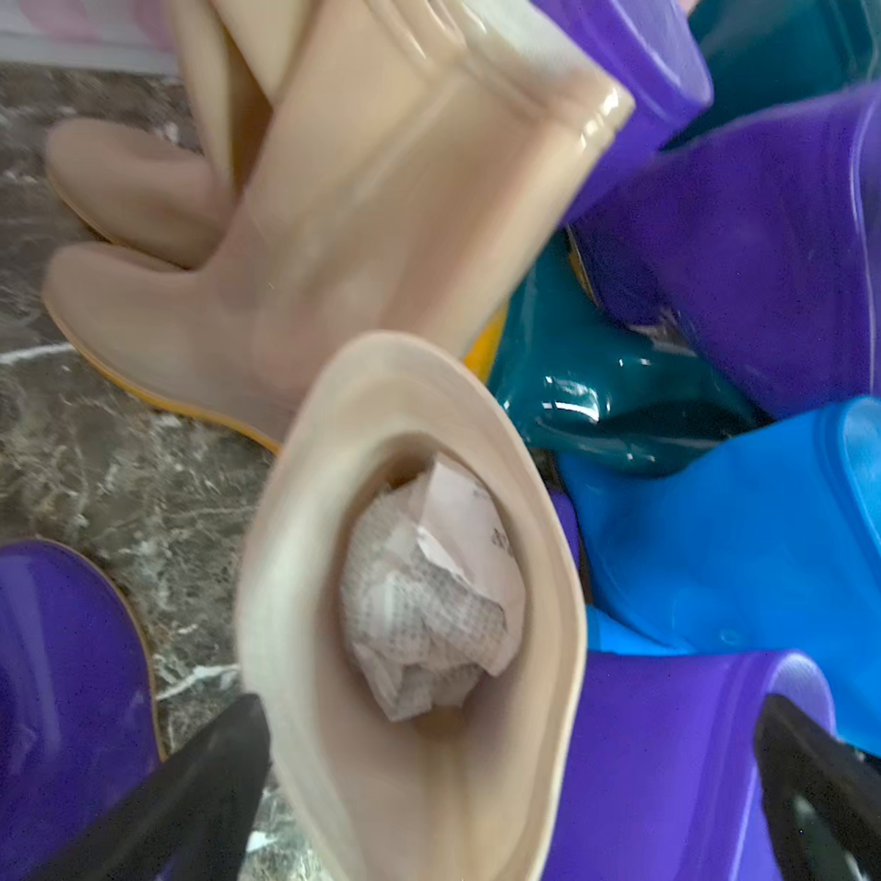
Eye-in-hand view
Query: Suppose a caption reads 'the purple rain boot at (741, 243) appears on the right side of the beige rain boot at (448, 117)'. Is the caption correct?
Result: Yes
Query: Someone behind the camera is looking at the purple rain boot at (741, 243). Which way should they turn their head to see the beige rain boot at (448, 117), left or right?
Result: Left
